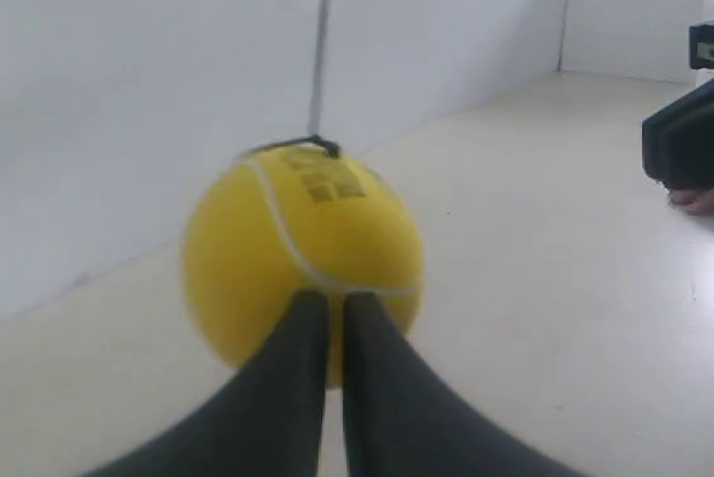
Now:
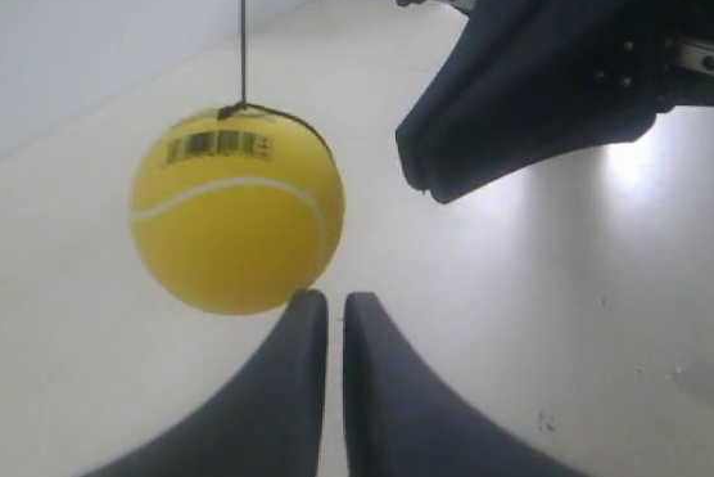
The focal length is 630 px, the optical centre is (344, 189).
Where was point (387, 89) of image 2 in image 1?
[624, 172]
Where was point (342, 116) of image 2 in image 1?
[572, 195]
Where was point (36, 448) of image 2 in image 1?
hidden
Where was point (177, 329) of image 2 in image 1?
hidden
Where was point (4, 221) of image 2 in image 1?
hidden
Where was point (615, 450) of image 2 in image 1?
out of view
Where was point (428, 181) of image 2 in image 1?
moved
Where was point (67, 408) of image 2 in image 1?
hidden
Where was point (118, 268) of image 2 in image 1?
hidden
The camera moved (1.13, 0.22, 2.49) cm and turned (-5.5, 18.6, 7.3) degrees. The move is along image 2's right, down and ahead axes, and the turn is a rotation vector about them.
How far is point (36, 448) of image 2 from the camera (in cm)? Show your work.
In image 1: hidden, so can't triangulate
Estimated depth ≈ 29.4 cm
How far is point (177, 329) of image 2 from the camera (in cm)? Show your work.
In image 1: hidden, so can't triangulate
Estimated depth ≈ 36.3 cm
